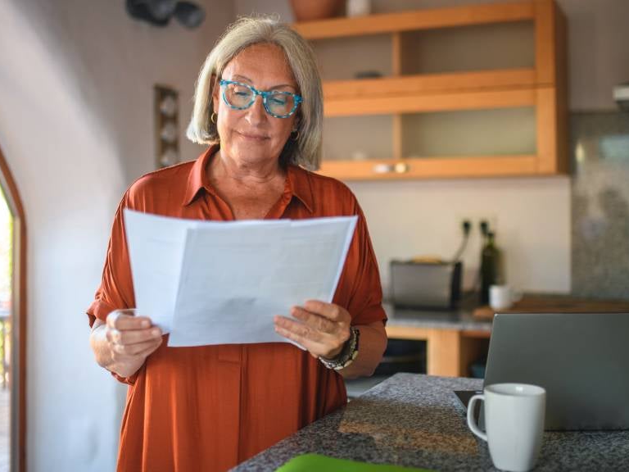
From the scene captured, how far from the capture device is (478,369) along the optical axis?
279cm

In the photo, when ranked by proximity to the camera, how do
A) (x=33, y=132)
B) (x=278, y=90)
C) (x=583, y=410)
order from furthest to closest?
(x=33, y=132)
(x=278, y=90)
(x=583, y=410)

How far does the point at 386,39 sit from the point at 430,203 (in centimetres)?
75

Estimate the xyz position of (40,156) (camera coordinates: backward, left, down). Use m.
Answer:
(-2.75, 0.99, -0.29)

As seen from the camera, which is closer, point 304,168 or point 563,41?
point 304,168

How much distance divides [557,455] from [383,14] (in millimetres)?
2458

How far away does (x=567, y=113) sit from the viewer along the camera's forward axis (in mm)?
3138

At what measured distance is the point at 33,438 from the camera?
2.82 metres

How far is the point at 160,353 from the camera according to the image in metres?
1.30

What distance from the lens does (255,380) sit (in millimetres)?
1315

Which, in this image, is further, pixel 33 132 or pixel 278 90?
pixel 33 132

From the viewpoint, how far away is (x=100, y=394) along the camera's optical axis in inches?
115

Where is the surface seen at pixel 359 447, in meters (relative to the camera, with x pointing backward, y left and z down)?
(-1.11, -0.07, 0.31)

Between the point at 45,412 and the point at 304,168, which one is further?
the point at 45,412

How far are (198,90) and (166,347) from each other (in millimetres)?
534

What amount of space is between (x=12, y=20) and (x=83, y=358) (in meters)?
1.25

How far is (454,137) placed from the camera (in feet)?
10.1

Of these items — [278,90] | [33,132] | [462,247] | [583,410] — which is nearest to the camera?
[583,410]

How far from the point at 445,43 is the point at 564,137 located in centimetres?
62

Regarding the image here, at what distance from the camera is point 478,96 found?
9.82ft

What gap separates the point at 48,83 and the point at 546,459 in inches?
86.1

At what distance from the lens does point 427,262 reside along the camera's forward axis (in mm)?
3118

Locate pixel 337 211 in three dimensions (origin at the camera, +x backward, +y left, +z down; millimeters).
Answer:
(-1475, -46, -49)
